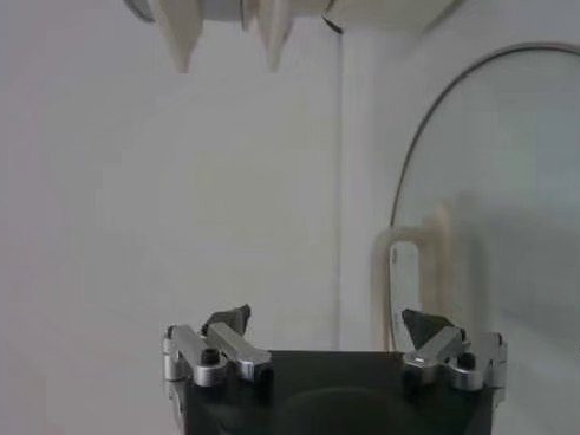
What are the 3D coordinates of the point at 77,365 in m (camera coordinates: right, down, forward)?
(-0.311, 0.217, 0.582)

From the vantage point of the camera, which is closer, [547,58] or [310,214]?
[547,58]

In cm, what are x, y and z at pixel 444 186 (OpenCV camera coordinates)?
(11.7, -2.4, 28.8)

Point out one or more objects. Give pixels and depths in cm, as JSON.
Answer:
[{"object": "handle", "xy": [410, 284], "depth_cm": 34.3}]

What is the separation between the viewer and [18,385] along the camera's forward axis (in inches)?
22.86

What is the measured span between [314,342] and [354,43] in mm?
430

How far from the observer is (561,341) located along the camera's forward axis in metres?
0.185

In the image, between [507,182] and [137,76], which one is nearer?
[507,182]

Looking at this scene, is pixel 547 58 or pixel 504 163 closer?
pixel 547 58

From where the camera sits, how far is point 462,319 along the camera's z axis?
274mm

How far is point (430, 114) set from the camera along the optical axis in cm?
30.6

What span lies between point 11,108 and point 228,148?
0.307 meters

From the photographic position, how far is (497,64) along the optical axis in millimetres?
224

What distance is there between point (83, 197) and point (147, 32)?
256mm

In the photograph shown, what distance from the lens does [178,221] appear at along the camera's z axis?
1.911 ft

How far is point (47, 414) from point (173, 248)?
0.302 m

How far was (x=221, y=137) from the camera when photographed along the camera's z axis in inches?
22.89

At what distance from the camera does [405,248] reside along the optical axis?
34.6 centimetres
